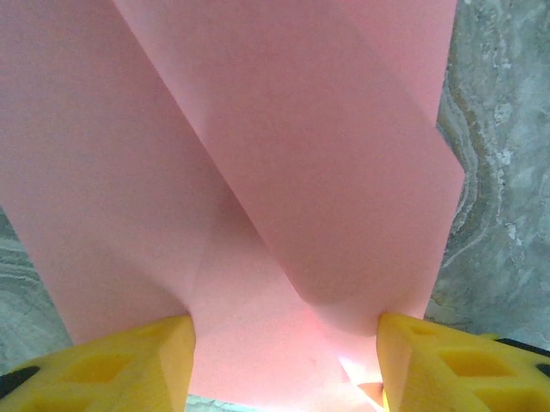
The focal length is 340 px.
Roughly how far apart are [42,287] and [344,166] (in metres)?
0.07

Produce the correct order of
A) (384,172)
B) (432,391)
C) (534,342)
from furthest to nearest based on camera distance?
1. (534,342)
2. (384,172)
3. (432,391)

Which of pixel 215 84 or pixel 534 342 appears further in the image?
pixel 534 342

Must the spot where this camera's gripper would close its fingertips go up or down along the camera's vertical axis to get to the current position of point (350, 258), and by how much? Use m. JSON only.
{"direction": "up", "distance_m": 0.021}

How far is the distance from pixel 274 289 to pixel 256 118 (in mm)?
47

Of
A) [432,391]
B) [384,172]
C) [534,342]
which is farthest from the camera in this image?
[534,342]

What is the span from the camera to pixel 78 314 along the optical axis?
0.263 ft

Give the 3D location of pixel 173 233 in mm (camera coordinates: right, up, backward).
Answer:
(-24, -6, -77)

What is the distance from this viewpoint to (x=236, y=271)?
85 mm

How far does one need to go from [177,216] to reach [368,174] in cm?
4.6

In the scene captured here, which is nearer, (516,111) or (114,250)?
(114,250)

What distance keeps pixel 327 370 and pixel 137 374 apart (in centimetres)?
7.5

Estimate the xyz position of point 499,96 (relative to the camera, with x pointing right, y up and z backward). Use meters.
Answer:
(0.061, 0.030, -0.092)

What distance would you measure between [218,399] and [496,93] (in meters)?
0.12

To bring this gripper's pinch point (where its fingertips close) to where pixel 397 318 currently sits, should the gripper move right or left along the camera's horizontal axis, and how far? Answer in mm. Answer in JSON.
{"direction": "right", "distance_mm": 28}

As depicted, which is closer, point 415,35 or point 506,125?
point 415,35

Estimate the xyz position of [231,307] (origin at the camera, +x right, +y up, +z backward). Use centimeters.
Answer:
(-1.3, -2.7, -9.0)

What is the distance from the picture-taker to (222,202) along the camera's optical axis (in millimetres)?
76

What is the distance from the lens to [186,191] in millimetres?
73

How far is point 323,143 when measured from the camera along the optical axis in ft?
0.25

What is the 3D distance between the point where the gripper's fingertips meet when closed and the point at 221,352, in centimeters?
2.0

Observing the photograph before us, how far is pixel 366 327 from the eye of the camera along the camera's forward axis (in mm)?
106

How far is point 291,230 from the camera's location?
0.08 metres

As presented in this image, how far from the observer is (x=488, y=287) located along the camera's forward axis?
0.436ft

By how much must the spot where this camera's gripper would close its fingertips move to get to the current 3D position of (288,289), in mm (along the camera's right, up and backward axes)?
(1, 12, 0)

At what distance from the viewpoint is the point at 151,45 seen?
0.06 metres

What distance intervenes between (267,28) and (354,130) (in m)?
0.03
